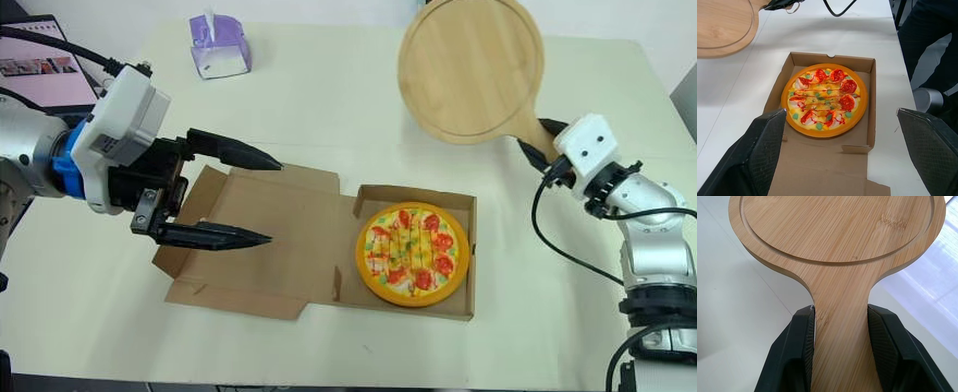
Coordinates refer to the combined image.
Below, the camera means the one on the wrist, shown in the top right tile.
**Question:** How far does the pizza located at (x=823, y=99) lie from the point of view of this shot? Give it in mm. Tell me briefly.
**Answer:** The camera is 302 mm from the pizza located at (x=823, y=99).

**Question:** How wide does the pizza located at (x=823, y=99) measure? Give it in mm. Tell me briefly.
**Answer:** 163 mm or so.

